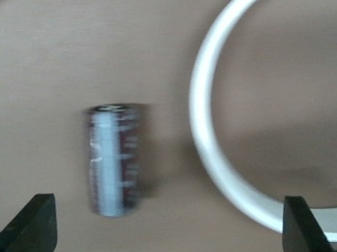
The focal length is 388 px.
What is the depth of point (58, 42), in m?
0.241
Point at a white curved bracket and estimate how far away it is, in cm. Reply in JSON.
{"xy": [202, 110], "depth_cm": 21.8}
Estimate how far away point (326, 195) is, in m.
0.245
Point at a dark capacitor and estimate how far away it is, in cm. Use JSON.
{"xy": [116, 159], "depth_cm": 21.7}
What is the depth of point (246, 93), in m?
0.241
